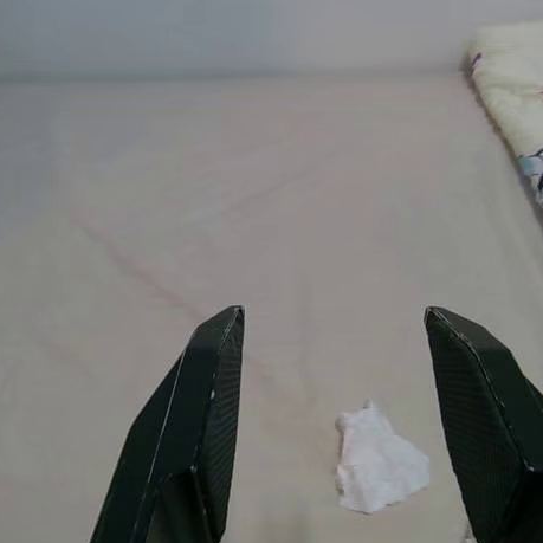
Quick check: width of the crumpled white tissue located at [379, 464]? 7.3 centimeters
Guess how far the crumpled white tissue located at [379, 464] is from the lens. 38.4 centimeters
